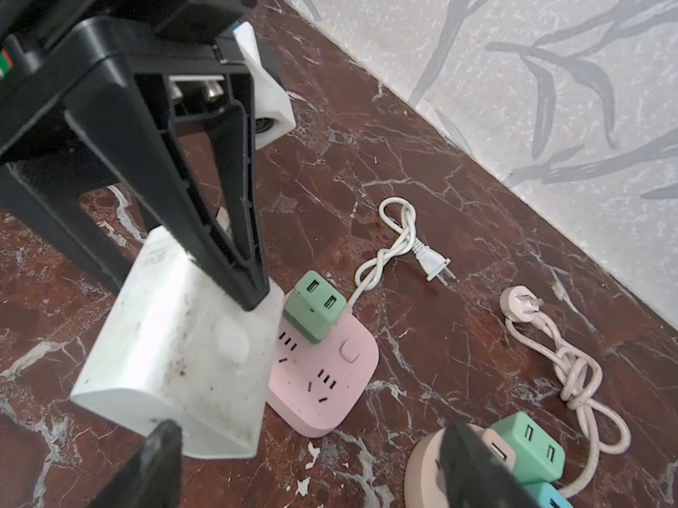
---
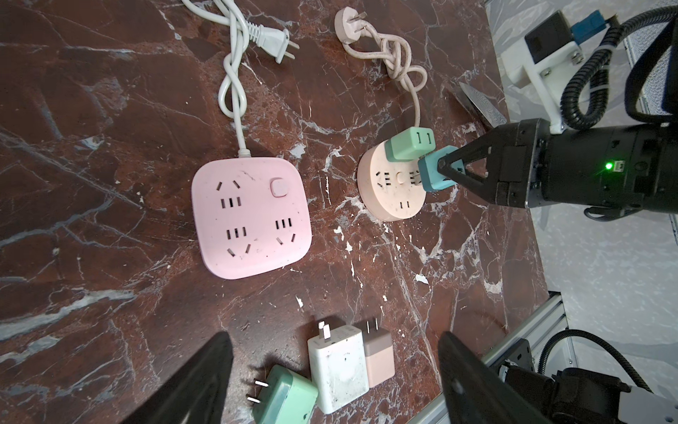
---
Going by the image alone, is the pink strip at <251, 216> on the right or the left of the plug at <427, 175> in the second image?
left
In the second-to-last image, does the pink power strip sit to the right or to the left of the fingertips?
right
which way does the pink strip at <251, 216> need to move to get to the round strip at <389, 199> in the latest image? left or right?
right
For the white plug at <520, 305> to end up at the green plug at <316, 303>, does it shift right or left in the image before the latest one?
left
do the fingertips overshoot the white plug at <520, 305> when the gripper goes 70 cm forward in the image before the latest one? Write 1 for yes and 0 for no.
1
